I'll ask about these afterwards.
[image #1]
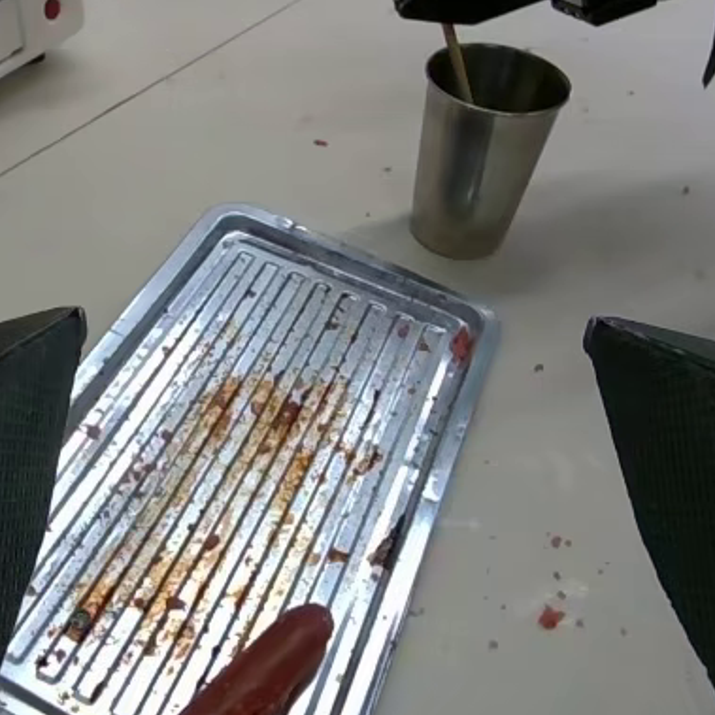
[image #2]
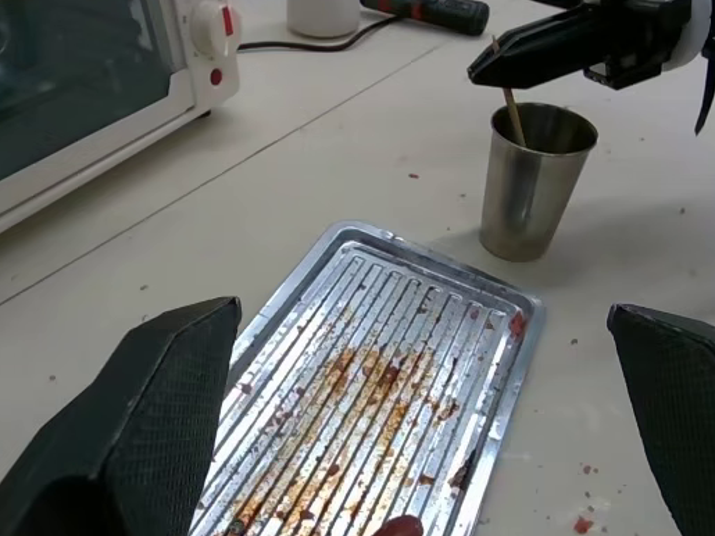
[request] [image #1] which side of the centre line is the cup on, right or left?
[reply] Right
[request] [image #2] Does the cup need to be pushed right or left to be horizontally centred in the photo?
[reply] Left
